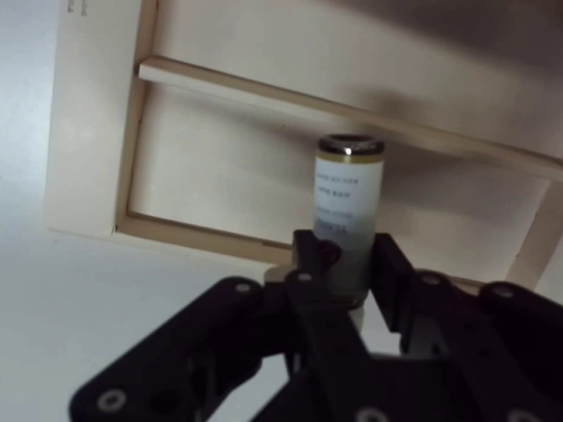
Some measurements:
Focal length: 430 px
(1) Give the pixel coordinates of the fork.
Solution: not in view
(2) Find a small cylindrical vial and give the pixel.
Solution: x=346, y=187
